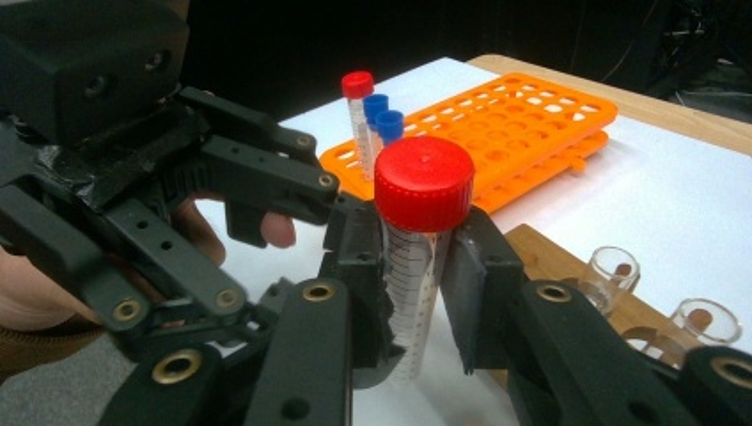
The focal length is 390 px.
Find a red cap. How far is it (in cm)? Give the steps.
Position in the image: (424, 173)
Opposite edges: (375, 184), (470, 184)
Size in the image = 470 − 375 = 95 px
Real size ≈ 1.7 cm
Distance = focal length × real size / size in the image = 390 × 1.7 / 95 = 7.0 cm
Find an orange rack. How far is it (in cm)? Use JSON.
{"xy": [525, 123], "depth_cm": 33.1}
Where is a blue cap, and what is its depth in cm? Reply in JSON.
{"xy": [391, 119], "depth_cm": 22.7}
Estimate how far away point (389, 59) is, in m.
1.31
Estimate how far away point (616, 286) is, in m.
0.14
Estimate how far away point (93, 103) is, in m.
0.12
